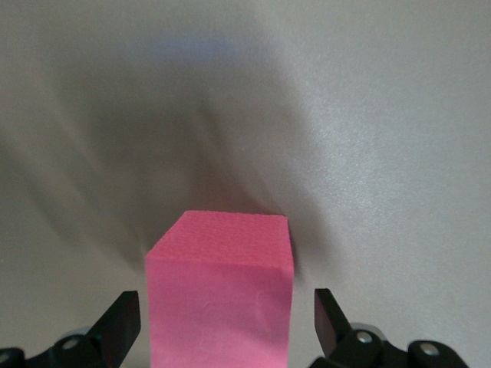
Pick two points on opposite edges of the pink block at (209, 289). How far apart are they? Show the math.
True span ~ 5.2 cm
Edge pixels: (148, 289), (291, 289)
Span in pixels = 291 - 148 = 143 px
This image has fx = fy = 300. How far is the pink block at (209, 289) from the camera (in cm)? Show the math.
Distance = focal length * true span / span in pixels = 300 * 5.2 / 143 = 10.9 cm
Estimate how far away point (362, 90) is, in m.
0.150
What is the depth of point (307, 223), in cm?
16.7
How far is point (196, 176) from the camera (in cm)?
16.6
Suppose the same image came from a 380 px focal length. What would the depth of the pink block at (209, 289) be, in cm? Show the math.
Distance = focal length * true span / span in pixels = 380 * 5.2 / 143 = 13.8 cm
